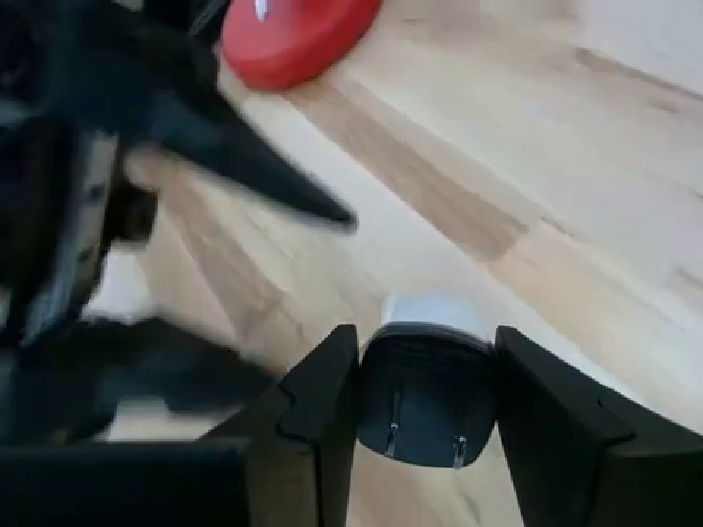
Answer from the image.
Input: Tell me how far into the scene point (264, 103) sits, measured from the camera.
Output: Looks like 39.2cm.
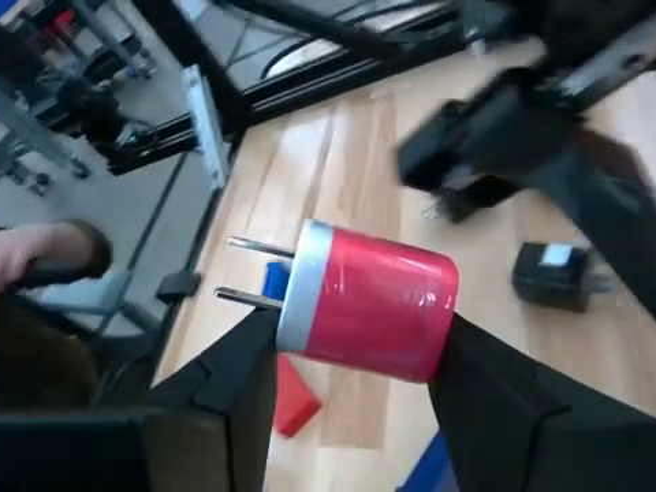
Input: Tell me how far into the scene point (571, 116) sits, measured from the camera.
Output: Looks like 14.5cm.
